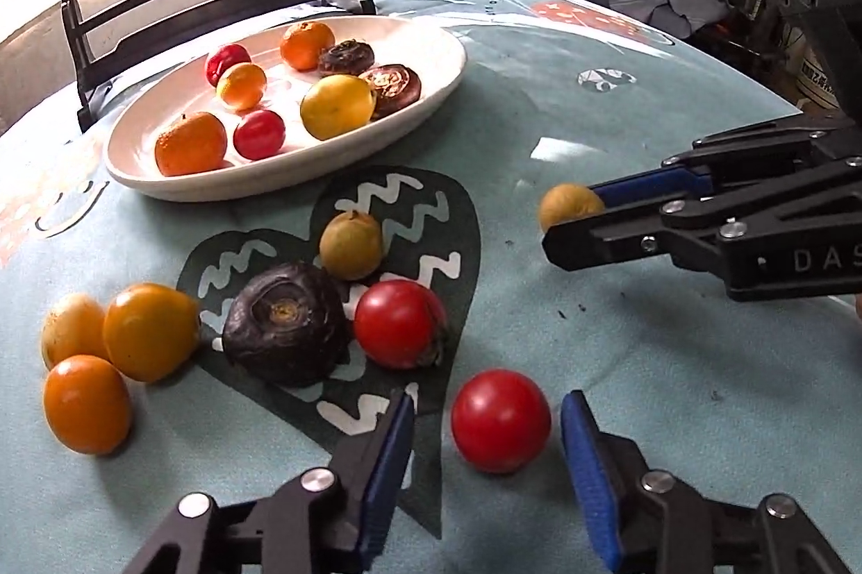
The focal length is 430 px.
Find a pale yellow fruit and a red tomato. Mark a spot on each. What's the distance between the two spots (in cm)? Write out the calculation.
Pale yellow fruit: pixel (353, 234), depth ≈ 15.6 cm
Red tomato: pixel (399, 316), depth ≈ 13.0 cm
Offset in the image plane ≈ 3.8 cm
Depth offset = 15.6 − 13.0 = 2.6 cm
Straight-line distance = √(offset in the image plane² + depth offset²) = √(3.8² + 2.6²) = 4.6 cm
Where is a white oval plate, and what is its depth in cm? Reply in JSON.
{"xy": [430, 49], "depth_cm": 28.3}
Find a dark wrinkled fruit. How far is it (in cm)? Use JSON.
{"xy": [287, 331], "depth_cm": 12.8}
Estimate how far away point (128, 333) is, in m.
0.11
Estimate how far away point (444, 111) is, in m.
0.26
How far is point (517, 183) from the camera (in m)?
0.21
